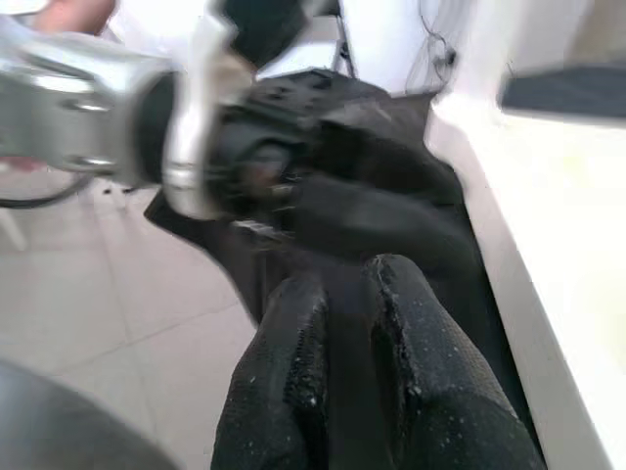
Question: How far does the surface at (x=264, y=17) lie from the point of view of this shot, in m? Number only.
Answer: 0.143

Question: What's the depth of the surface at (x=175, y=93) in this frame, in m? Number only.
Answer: 0.152

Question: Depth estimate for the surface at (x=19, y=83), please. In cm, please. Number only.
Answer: 14.1

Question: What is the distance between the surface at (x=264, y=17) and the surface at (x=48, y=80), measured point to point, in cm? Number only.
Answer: 8.1

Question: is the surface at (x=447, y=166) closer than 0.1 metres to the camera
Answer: Nope.

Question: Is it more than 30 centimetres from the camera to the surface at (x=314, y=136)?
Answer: Nope.

